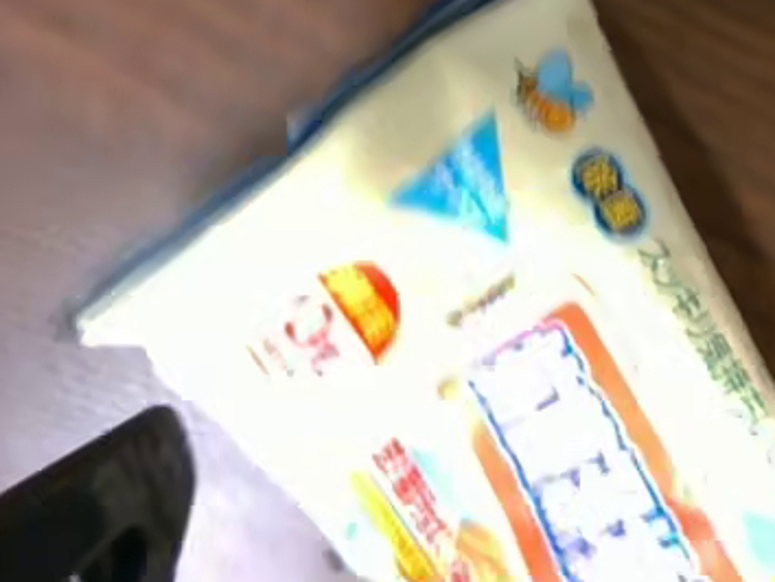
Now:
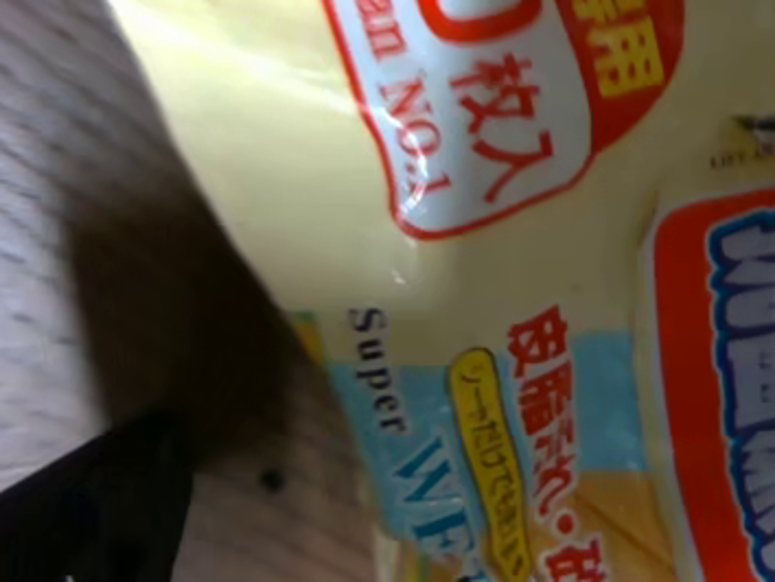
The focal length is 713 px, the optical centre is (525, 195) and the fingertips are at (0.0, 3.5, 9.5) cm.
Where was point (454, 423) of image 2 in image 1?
[361, 508]
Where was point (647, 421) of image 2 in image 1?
[477, 491]
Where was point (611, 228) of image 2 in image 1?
[414, 401]
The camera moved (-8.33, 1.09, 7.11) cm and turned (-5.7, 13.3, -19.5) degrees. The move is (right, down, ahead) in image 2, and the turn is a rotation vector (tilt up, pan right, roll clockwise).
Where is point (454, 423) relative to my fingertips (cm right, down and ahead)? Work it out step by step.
Match in image 1: (361, 508)
Lens distortion: small
Corrected for the turn = (361, 508) rotated by (5.7, -13.3, 19.5) degrees = (92, 349)
Parallax in x = 92 - 454 = -362 px
Pixels from centre = 92 - 525 = -433 px
Depth = (focal length * move right - pixels from centre * move ahead) / parallax = (713 * (-8.33) - (-433) * 7.11) / (-362) = (-5939.29 - (-3078.63)) / (-362) = -2860.66 / (-362) = 7.9 cm
Right of the camera = (x - centre x) * depth / focal length = (454 - 525) * 7.9 / 713 = -0.8 cm
Down from the camera = (y - centre y) * depth / focal length = (423 - 195) * 7.9 / 713 = 2.5 cm
From the fingertips = (right, down, depth) - fingertips = (-0.8, 2.5, 7.9) - (0.0, 3.5, 9.5) = (-0.8, -1.0, -1.6) cm
Between the fingers? maybe
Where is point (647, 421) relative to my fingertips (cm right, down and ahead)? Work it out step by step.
Match in image 1: (477, 491)
Lens distortion: small
Corrected for the turn = (477, 491) rotated by (5.7, -13.3, 19.5) degrees = (224, 365)
Parallax in x = 224 - 647 = -423 px
Pixels from centre = 224 - 525 = -301 px
Depth = (focal length * move right - pixels from centre * move ahead) / parallax = (713 * (-8.33) - (-301) * 7.11) / (-423) = (-5939.29 - (-2140.11)) / (-423) = -3799.18 / (-423) = 9.0 cm
Right of the camera = (x - centre x) * depth / focal length = (647 - 525) * 9.0 / 713 = 1.5 cm
Down from the camera = (y - centre y) * depth / focal length = (421 - 195) * 9.0 / 713 = 2.9 cm
From the fingertips = (right, down, depth) - fingertips = (1.5, 2.9, 9.0) - (0.0, 3.5, 9.5) = (1.5, -0.6, -0.5) cm
Between the fingers? yes
